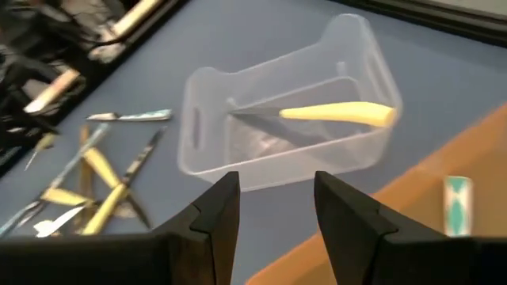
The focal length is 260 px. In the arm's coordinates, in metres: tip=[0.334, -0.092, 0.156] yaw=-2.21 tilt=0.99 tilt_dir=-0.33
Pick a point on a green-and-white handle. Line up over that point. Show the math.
Green-and-white handle: pixel (458, 194)
Where the gripper would land: (339, 245)
Error right in the image ≈ 0.100 m
Error up in the image ≈ 0.030 m
Image right, in the arm's axes = (cos(yaw), sin(yaw)) = (cos(-2.21), sin(-2.21)) = (-0.597, -0.803)
Image up, in the arm's axes = (-sin(yaw), cos(yaw)) = (0.803, -0.597)
Move = error right * image right + error up * image up = 0.100 * (-0.597, -0.803) + 0.030 * (0.803, -0.597) = (-0.036, -0.098) m
Target = tip + move = (0.334, -0.092) + (-0.036, -0.098) = (0.298, -0.190) m
Distance to move = sqrt((-0.036)^2 + (-0.098)^2) = 0.104 m
Already lined up (within 0.02 m)? 0.104 >= 0.02, so no
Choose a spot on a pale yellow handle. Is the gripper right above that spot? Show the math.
Pale yellow handle: pixel (374, 114)
Where the gripper would land: (339, 245)
Error right in the image ≈ 0.051 m
Error up in the image ≈ 0.074 m
Image right, in the arm's axes = (cos(yaw), sin(yaw)) = (cos(-2.21), sin(-2.21)) = (-0.597, -0.803)
Image up, in the arm's axes = (-sin(yaw), cos(yaw)) = (0.803, -0.597)
Move = error right * image right + error up * image up = 0.051 * (-0.597, -0.803) + 0.074 * (0.803, -0.597) = (0.029, -0.085) m
Target = tip + move = (0.334, -0.092) + (0.029, -0.085) = (0.363, -0.177) m
Distance to move = sqrt(0.029^2 + (-0.085)^2) = 0.090 m
Lined up (within 0.02 m)? 0.090 >= 0.02, so no
